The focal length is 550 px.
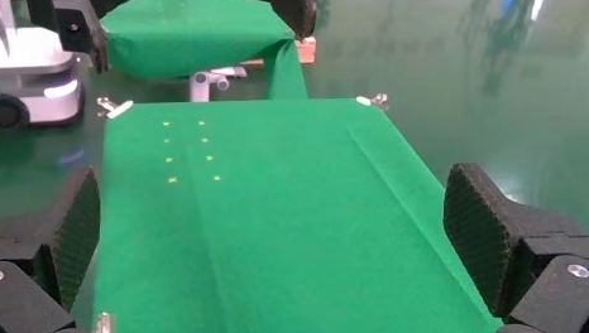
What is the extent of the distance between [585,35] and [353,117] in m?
2.352

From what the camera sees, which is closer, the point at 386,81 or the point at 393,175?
the point at 393,175

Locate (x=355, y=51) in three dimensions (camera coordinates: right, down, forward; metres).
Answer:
(0.279, -0.543, 2.606)

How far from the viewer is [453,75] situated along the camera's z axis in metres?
2.463

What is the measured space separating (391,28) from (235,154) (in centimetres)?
211.8

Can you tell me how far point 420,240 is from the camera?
806 mm

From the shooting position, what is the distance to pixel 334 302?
69.8 cm

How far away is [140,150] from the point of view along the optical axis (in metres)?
0.932

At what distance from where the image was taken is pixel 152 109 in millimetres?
1056

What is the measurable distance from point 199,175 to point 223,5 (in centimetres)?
81.6

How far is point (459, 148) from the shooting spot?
78.36 inches

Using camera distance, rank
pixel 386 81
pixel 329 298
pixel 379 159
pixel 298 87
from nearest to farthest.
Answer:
1. pixel 329 298
2. pixel 379 159
3. pixel 298 87
4. pixel 386 81

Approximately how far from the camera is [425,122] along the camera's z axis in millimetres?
2116

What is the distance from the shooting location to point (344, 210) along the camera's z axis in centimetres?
84.8

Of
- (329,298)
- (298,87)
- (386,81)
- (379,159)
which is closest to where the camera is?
(329,298)

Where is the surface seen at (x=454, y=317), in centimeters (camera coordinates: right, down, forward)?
(19.2, 18.4, 70.0)

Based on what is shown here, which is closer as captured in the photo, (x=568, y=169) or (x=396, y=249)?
(x=396, y=249)

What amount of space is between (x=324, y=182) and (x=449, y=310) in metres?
0.285

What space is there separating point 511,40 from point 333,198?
2.272 metres

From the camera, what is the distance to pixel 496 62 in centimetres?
258.5

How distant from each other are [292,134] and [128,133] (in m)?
0.300

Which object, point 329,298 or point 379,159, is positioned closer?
point 329,298

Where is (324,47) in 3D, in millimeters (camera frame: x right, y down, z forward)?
(133, -567, 2622)
